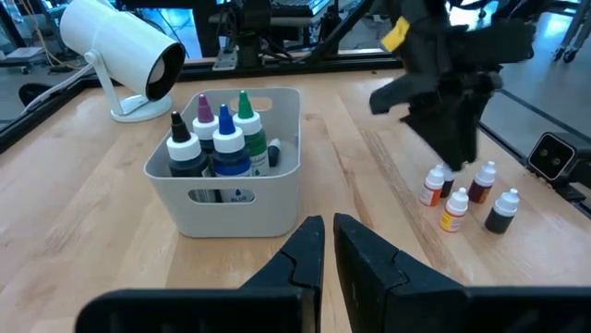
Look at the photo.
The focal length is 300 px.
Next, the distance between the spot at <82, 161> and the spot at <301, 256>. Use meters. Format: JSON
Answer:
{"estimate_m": 0.474}
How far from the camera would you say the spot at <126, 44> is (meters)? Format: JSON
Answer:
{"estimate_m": 0.453}
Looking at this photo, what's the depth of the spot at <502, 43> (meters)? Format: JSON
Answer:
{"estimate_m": 0.258}
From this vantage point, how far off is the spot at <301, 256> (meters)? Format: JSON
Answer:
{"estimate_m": 0.072}
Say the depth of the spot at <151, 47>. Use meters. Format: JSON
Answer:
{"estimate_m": 0.461}
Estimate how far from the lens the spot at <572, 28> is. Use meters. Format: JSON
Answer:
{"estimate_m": 3.321}
